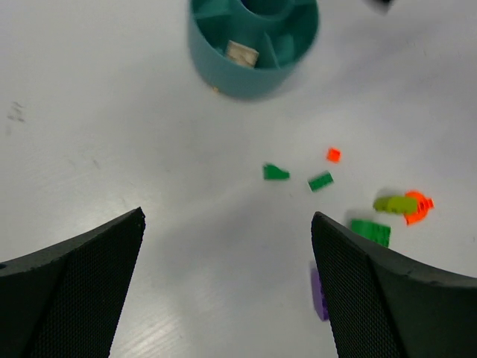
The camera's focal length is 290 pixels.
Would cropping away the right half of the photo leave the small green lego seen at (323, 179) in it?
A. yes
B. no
B. no
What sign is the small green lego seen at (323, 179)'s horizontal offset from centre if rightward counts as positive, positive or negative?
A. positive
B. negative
A. positive
